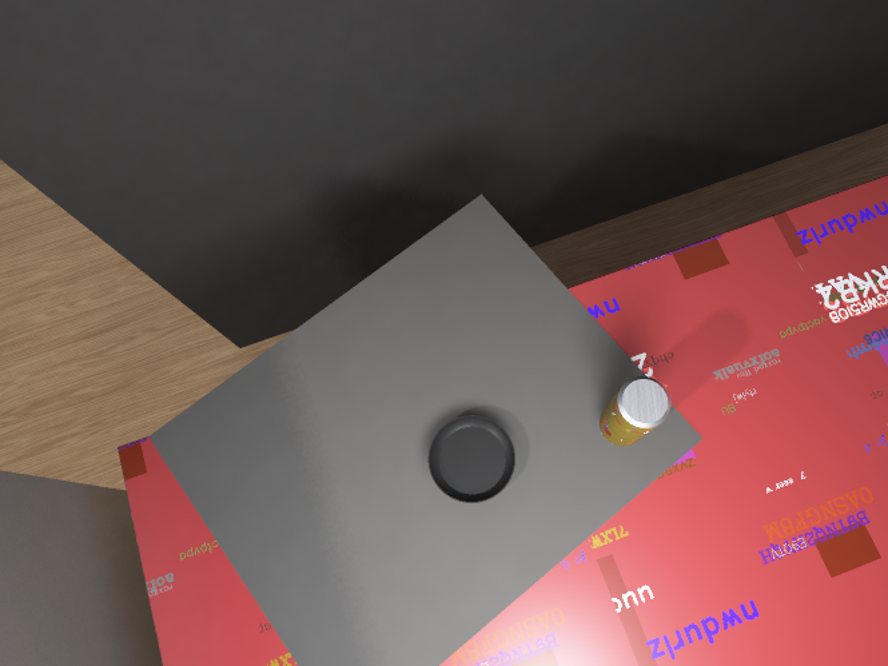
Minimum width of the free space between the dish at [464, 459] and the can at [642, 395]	104mm
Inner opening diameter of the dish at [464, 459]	97mm
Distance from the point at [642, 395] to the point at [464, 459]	230mm
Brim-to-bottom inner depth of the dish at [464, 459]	15mm
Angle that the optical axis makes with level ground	72 deg
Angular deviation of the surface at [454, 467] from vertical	90 deg
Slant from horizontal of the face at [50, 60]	90 deg
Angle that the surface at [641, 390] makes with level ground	0 deg
